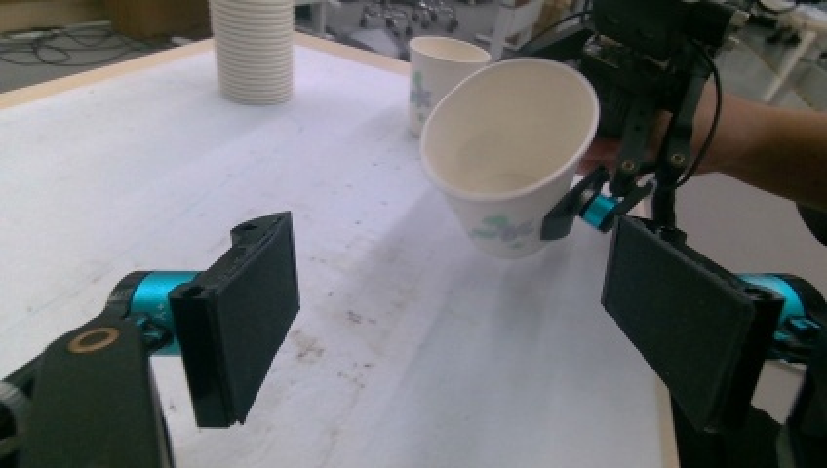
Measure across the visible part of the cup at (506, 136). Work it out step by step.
Physical size ≈ 9.6 cm
Edge pixels: (465, 226), (543, 58)
Apparent size = sqrt((543 - 465)^2 + (226 - 58)^2) = 185 px
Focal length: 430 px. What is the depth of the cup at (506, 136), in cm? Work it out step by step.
Distance from the camera = focal length * physical size / apparent size = 430 * 9.6 / 185 = 22.3 cm
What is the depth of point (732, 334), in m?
0.067
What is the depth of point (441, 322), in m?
0.238
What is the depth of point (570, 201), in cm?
19.5
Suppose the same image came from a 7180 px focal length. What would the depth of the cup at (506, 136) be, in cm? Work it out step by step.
Distance from the camera = focal length * physical size / apparent size = 7180 * 9.6 / 185 = 372.6 cm
